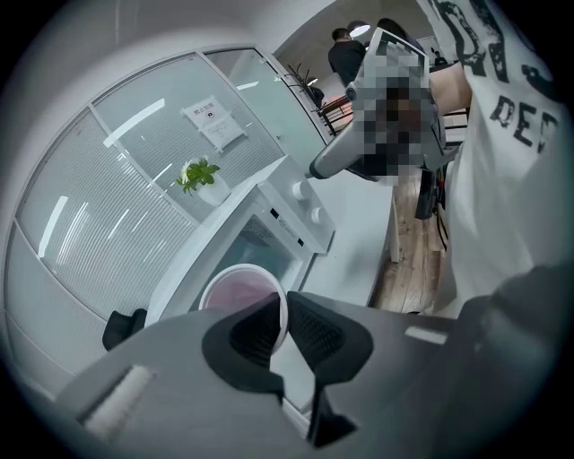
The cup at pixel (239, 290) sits 4.8 inches from the camera.
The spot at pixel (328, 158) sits 4.6 inches from the camera.
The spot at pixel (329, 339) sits 2.4 inches from the camera.
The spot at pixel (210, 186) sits 12.2 inches from the camera.
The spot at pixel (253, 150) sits 45.4 inches from the camera.
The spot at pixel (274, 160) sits 51.9 inches from the camera.
